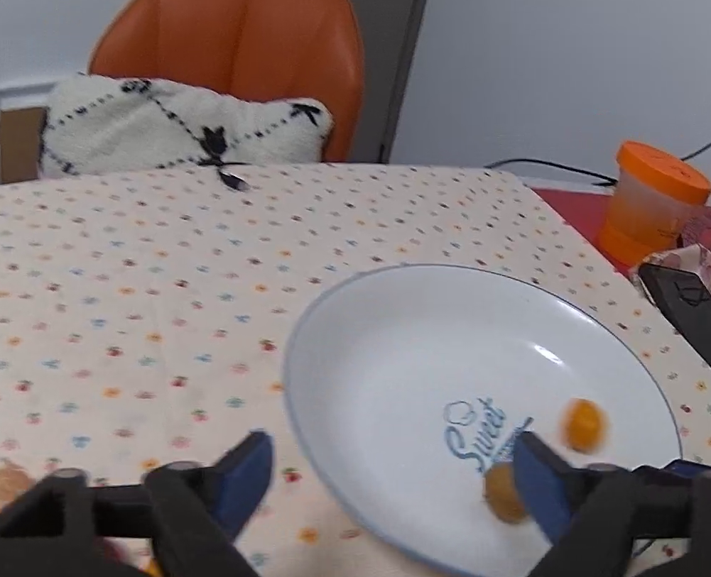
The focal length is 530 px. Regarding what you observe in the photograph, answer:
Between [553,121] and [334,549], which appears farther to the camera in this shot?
[553,121]

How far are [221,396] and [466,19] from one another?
4.905 feet

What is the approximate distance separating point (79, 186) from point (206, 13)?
547mm

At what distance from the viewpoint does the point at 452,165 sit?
5.137 feet

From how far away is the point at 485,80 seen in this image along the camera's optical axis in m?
1.373

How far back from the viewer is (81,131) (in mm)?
709

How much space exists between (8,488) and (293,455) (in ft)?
0.440

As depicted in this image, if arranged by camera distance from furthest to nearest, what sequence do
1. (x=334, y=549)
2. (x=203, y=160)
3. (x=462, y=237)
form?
(x=203, y=160) > (x=462, y=237) > (x=334, y=549)

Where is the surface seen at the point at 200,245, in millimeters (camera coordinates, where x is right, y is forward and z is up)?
(-112, 372, 32)

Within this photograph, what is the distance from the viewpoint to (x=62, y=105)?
712 millimetres

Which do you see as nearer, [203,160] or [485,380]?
[485,380]

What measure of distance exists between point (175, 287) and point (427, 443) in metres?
0.187

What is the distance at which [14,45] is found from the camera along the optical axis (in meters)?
1.220

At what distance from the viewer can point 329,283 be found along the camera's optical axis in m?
0.358

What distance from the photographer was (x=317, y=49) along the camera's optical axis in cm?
80.6

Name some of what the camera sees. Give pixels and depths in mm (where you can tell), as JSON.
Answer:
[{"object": "white plate", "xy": [400, 354], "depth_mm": 296}, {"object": "orange-lidded cup", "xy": [648, 205], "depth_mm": 434}, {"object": "small orange fruit", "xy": [584, 425], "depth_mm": 253}, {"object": "orange chair", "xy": [230, 56], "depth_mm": 846}, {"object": "tan round fruit", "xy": [502, 492]}]

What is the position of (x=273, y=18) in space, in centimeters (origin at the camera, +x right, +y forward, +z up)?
(-14.6, 81.6, 46.2)

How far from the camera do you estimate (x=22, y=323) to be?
0.907ft
